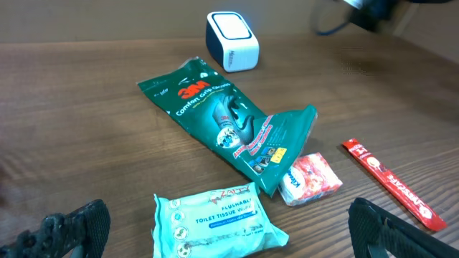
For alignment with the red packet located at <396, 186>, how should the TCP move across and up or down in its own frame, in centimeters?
In the gripper frame, pointing the fingers straight at the red packet located at <396, 186> calls for a shift of 22.7 cm to the right and 13.6 cm down.

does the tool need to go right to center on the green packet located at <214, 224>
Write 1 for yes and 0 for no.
0

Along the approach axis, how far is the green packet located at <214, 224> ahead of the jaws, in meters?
Approximately 0.089 m.

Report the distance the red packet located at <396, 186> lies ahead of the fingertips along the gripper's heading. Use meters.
0.177 m along the approach axis.

